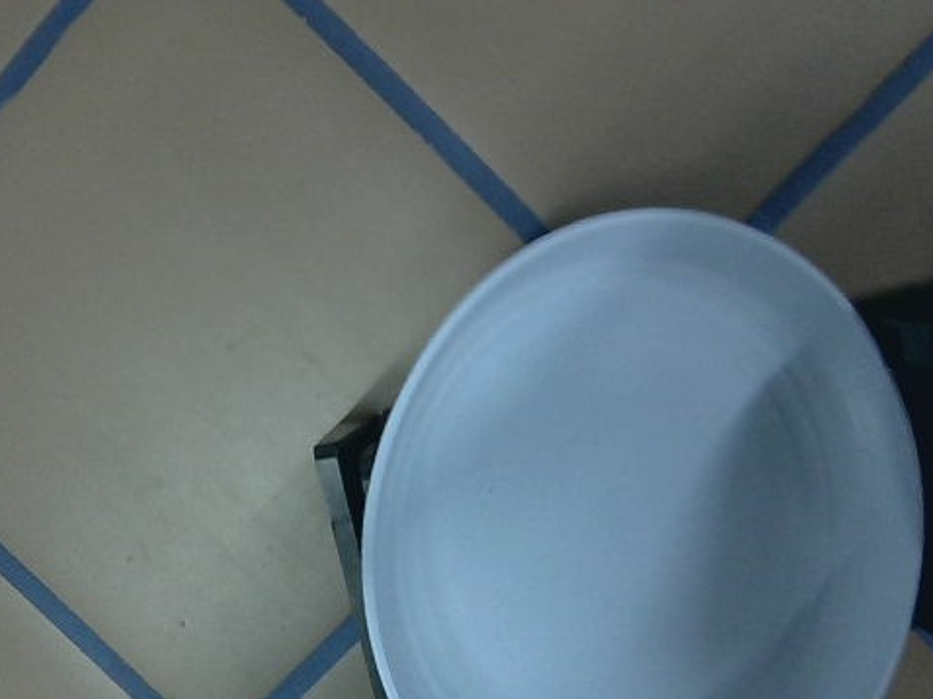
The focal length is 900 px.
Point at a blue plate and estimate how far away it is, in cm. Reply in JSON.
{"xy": [629, 541], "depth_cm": 30.8}
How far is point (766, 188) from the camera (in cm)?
30.2
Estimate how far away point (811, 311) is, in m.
0.26
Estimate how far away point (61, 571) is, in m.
0.35
